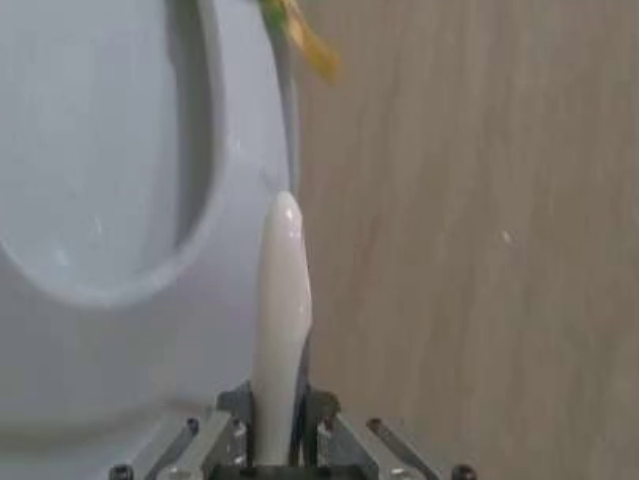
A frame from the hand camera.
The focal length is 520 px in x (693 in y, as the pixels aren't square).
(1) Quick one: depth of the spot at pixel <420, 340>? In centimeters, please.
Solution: 69
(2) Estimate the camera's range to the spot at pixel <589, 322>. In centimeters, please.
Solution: 59
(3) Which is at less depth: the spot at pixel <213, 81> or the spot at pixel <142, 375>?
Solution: spot at pixel <142, 375>
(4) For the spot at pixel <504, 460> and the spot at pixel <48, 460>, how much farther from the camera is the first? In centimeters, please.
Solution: 29
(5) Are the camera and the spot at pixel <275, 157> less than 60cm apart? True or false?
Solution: True.
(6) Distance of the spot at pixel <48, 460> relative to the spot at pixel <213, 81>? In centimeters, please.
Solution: 24
